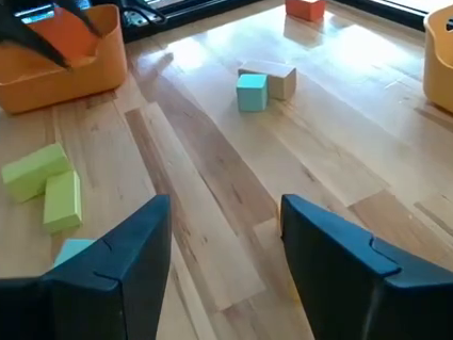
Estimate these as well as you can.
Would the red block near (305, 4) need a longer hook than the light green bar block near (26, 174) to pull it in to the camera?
yes

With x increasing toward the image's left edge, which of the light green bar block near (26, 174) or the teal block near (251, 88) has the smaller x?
the teal block

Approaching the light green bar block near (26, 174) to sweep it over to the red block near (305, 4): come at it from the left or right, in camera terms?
left

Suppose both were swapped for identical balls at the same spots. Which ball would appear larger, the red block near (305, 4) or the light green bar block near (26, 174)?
the light green bar block

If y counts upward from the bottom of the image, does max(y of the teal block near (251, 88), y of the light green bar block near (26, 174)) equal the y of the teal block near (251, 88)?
yes

